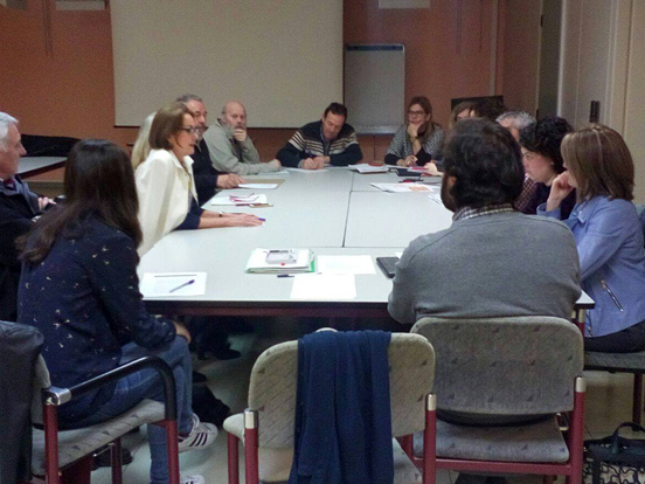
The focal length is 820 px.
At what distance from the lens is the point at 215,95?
25.7ft

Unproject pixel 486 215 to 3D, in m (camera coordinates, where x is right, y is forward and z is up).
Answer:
(0.40, 1.99, 0.06)

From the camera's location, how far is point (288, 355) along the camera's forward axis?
167cm

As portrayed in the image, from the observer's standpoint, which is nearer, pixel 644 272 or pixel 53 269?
pixel 53 269

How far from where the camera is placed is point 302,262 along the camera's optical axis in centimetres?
273

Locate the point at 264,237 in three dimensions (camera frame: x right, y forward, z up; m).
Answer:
(-0.23, 3.27, 0.02)

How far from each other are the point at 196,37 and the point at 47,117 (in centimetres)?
191

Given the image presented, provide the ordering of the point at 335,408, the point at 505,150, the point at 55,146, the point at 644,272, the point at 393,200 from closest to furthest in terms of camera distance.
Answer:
the point at 335,408, the point at 505,150, the point at 644,272, the point at 393,200, the point at 55,146

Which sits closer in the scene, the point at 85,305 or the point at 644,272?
the point at 85,305

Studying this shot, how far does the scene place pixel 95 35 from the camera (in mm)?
8283

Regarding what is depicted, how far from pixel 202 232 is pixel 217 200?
0.91 metres

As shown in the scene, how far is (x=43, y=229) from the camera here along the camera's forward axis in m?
2.14

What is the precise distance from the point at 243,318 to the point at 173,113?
1161mm

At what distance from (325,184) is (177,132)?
1693 millimetres

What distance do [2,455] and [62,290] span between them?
43 centimetres

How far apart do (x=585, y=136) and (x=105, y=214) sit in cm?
159

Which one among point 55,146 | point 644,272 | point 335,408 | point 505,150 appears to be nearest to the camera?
point 335,408

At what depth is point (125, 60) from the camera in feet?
25.6

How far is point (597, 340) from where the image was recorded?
2680 mm

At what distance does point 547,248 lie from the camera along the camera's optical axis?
6.36 feet

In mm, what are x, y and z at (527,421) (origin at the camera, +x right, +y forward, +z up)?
(518, 2064, -453)

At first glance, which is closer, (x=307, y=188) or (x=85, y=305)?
(x=85, y=305)

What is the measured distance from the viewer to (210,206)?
4.12m
